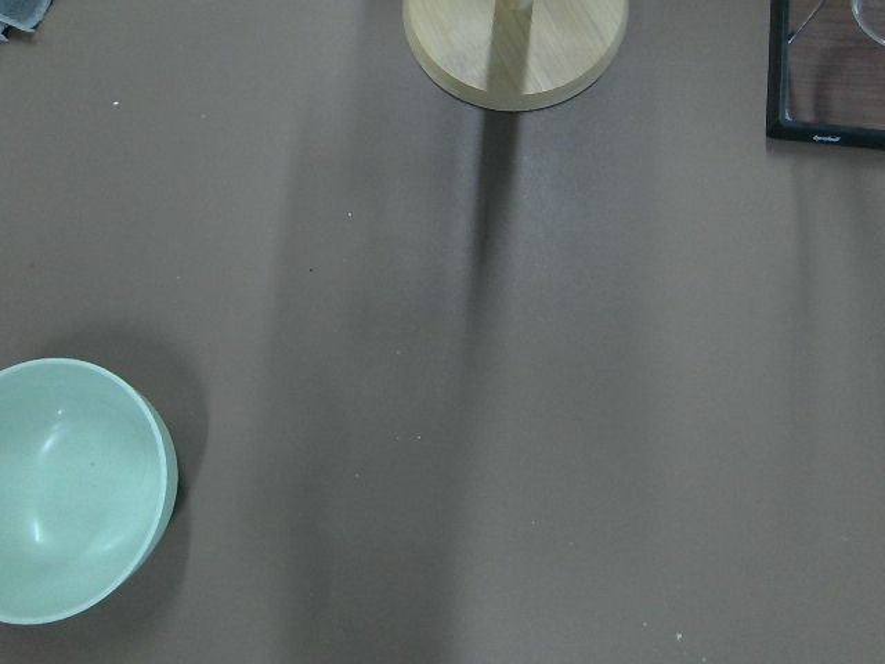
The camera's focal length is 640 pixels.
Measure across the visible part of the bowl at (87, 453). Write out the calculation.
True span ≈ 12.4 cm
Edge pixels: (88, 364), (88, 607)
Apparent span = 607 − 364 = 243 px
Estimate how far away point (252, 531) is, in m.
0.38
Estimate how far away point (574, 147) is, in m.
0.41
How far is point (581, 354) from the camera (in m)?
0.39
